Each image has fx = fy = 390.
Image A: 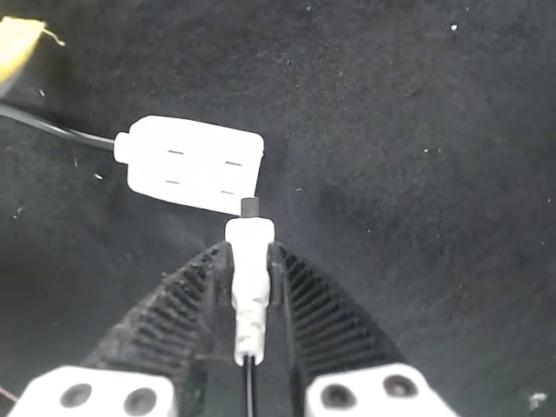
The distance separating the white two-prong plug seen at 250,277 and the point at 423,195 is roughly 3.4 in.
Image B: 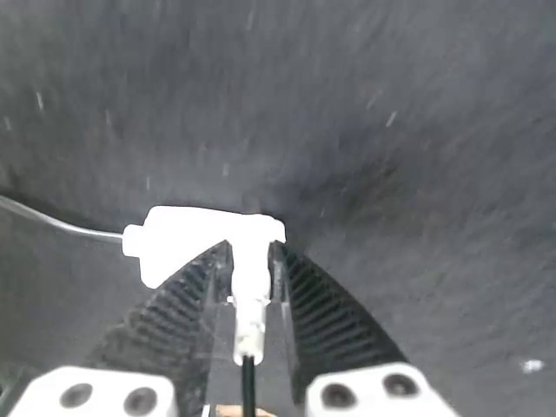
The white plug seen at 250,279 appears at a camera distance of 4.9 in.
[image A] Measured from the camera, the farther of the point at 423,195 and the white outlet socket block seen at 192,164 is the point at 423,195.
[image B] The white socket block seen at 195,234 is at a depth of 5.6 in.
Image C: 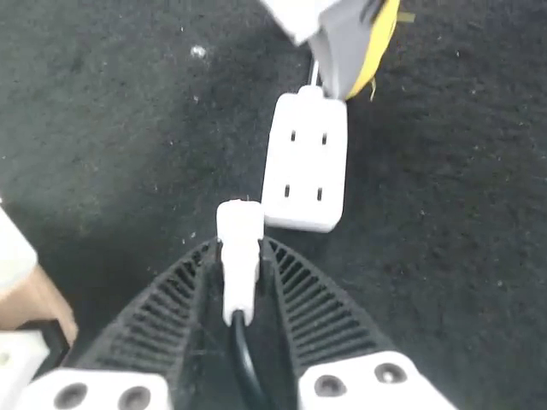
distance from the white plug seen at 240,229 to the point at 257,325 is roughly 1.7 in
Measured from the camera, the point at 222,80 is 6.7 in away.
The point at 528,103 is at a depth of 6.6 in.
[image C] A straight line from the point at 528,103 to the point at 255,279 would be 5.6 in long.
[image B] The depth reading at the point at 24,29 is 4.1 in.
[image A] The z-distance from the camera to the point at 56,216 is 6.9 in.
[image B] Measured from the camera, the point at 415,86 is 4.1 in away.
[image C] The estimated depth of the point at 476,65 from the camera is 6.8 in.
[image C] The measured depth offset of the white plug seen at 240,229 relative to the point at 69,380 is 2.0 in.
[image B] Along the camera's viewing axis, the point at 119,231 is 6.0 in out.
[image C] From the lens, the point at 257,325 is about 5.7 in away.
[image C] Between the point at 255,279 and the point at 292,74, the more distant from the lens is the point at 292,74.
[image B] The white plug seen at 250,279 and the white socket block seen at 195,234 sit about 1.2 in from each other.
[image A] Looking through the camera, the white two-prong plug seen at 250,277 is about 4.9 in away.
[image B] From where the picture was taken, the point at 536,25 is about 3.6 in away.
